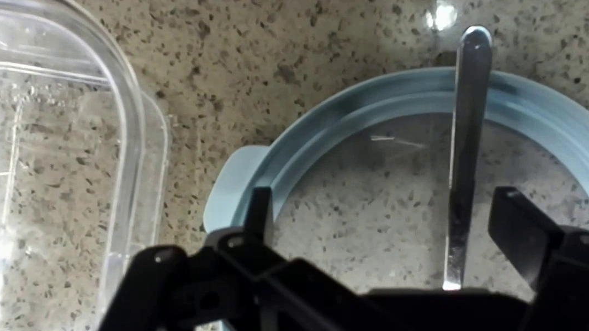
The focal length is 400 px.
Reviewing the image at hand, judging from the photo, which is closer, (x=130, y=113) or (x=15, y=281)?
(x=130, y=113)

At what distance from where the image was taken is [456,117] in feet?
0.519

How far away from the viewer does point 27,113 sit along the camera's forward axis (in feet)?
0.616

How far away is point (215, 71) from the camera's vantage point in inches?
7.11

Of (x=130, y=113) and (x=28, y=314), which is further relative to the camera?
(x=28, y=314)

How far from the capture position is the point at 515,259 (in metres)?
0.140

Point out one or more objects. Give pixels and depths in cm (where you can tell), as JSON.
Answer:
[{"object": "silver spoon", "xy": [466, 147], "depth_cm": 15.9}, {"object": "counter", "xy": [285, 36], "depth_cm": 17.8}, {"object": "clear plastic container", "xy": [129, 108]}]

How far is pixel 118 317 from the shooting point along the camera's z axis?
87mm

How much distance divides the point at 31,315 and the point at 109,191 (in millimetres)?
68

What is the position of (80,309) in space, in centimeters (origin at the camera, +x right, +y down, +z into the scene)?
(-9.7, 6.6, 18.9)

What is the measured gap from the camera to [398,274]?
17.1 cm

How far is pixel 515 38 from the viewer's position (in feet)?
0.559

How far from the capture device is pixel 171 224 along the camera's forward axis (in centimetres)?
18.5

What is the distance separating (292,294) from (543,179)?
134 millimetres

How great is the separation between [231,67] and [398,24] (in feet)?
0.246

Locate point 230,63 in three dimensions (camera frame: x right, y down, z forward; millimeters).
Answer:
(-28, -45, 180)

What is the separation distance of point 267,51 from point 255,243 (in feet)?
0.314
